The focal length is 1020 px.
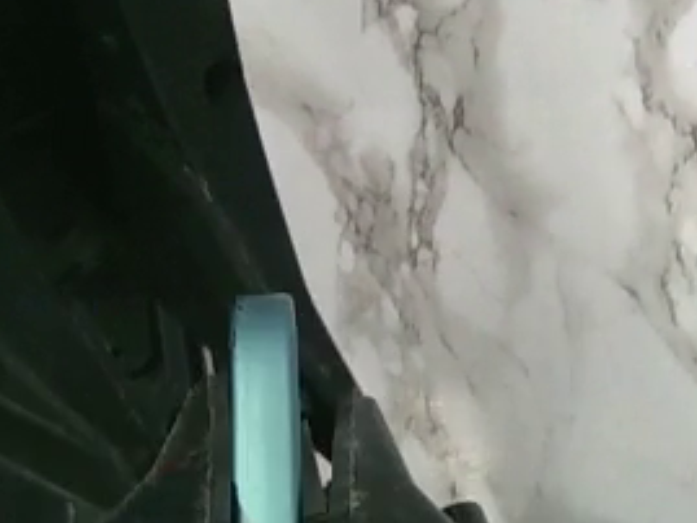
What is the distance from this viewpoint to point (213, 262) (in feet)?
0.589

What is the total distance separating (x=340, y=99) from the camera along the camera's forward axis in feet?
1.394

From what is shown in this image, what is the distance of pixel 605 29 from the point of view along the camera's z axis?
386 mm

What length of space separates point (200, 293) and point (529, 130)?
0.733 ft

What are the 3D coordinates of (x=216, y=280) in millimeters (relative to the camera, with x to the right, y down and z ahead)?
(-24, 4, 183)

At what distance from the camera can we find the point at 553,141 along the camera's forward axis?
0.381 meters

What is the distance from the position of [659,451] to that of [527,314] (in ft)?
0.218

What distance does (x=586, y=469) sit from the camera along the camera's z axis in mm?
342

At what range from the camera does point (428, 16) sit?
42.0 centimetres

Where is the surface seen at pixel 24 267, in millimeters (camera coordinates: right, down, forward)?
(-48, 1, 150)

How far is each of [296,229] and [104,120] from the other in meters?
0.233

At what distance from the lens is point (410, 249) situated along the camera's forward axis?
392mm

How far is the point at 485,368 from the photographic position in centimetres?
36.6

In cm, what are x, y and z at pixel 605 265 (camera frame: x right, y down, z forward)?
(9.1, 0.1, 35.9)

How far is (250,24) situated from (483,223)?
0.151 meters

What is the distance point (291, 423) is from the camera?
113mm

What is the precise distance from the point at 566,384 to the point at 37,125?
0.228m
